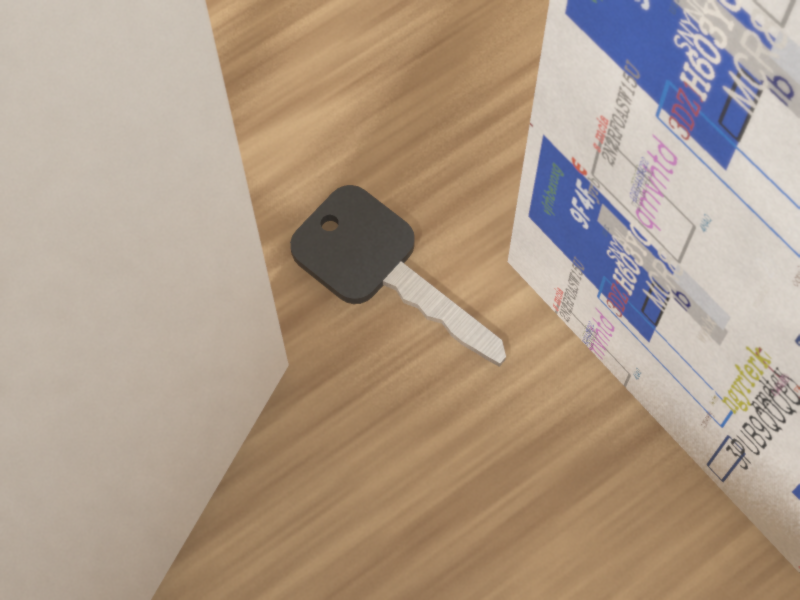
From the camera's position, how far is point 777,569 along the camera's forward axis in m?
0.296

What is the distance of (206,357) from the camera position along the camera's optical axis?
25.1cm

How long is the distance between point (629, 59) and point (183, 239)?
71mm

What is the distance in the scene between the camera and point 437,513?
30.0 centimetres

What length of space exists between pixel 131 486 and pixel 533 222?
0.321ft

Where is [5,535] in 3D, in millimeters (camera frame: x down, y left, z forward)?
(32, 54, 201)

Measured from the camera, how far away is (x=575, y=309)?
30.4 centimetres

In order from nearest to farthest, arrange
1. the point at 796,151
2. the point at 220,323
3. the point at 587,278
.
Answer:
the point at 796,151 → the point at 220,323 → the point at 587,278

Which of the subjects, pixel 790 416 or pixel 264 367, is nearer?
pixel 790 416

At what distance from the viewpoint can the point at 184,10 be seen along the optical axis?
6.97 inches

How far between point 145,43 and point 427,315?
151 millimetres

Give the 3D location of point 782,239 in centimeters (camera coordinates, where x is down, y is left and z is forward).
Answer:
(-0.9, -5.6, 21.3)

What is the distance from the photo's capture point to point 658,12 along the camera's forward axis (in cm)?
20.1

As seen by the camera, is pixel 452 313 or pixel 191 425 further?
pixel 452 313

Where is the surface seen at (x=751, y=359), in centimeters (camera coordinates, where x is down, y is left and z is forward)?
(1.0, -6.0, 24.9)

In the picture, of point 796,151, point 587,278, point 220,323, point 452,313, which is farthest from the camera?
point 452,313

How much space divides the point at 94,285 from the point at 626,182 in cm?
9.6

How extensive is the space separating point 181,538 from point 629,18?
143 millimetres

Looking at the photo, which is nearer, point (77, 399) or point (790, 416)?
point (77, 399)

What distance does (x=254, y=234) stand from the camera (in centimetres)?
24.5

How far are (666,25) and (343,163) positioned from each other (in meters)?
0.138

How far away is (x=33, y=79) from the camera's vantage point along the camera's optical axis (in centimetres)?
15.0

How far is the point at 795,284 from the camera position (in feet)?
0.718
